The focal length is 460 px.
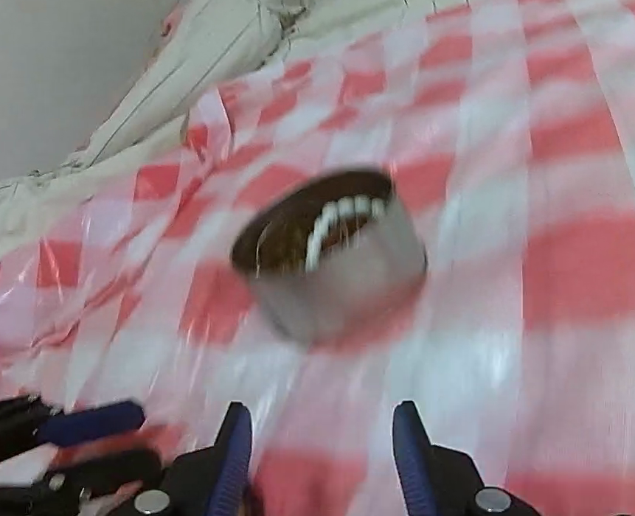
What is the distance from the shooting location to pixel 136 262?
37.7 cm

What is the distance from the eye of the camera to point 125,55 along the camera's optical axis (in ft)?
3.474

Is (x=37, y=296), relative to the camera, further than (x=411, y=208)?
Yes

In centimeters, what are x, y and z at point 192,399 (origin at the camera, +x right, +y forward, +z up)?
(-7.2, 24.2, -7.9)

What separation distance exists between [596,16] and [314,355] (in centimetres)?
40.1

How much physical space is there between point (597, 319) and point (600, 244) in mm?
36

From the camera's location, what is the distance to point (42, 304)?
0.440 metres

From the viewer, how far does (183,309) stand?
0.290m

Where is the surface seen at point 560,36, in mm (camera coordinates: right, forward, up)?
(213, 330, 205)

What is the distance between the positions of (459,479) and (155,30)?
1.320 m

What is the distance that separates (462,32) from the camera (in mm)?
434

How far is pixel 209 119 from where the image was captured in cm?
53.1

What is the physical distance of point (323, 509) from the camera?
6.13 inches

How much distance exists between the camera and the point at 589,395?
0.130 m

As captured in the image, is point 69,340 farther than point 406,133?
Yes

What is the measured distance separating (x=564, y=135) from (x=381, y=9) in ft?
1.906

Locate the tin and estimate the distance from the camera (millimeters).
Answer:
(332,271), 206 millimeters
